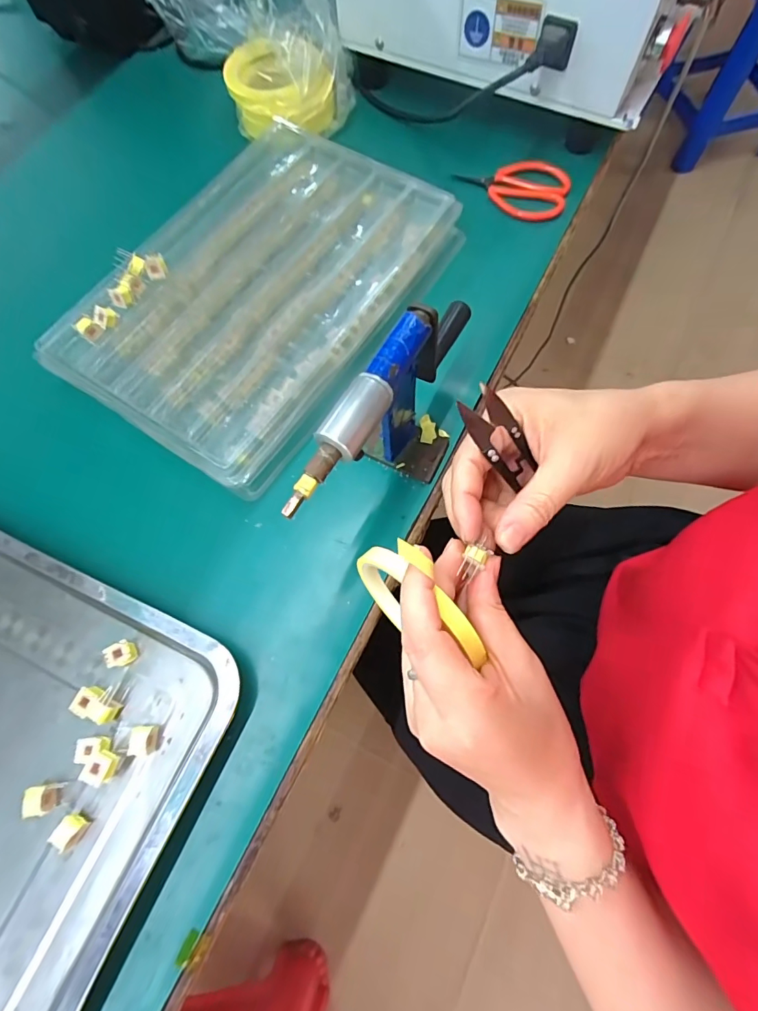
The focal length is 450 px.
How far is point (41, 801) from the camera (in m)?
0.278
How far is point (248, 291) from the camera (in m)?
0.377
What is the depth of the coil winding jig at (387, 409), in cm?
30.5
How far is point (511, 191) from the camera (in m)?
0.449
